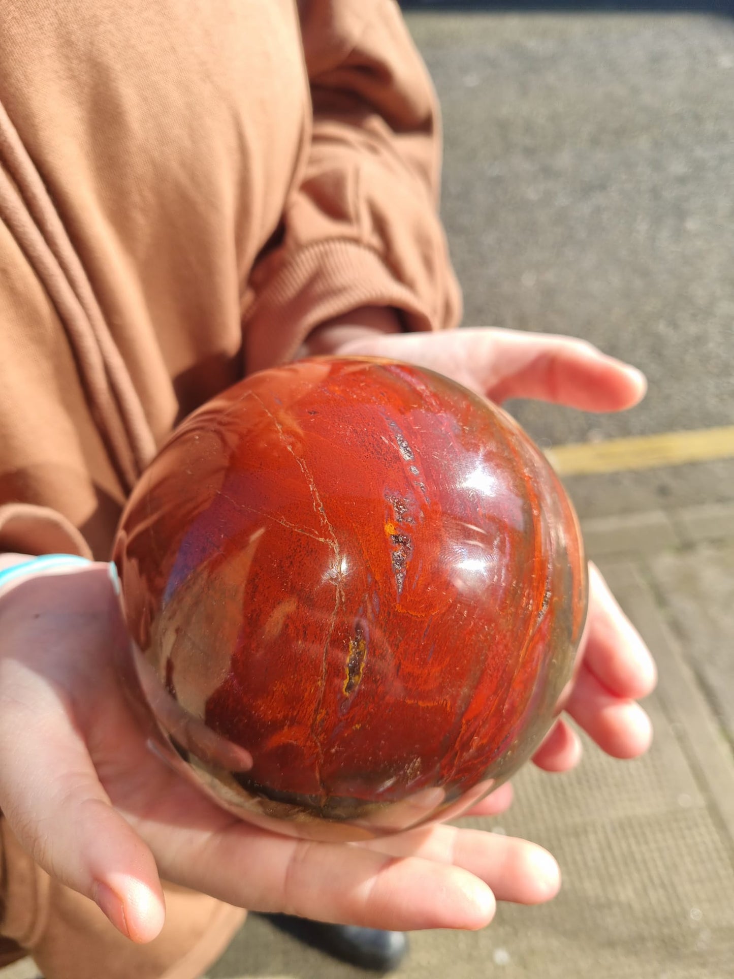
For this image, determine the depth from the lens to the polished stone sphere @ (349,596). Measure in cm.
About 27.7 centimeters
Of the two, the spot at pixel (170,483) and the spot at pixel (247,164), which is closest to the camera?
The spot at pixel (170,483)
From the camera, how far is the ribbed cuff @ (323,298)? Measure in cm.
About 39.7 centimeters
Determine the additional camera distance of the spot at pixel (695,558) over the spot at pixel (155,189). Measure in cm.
About 24.1 centimeters
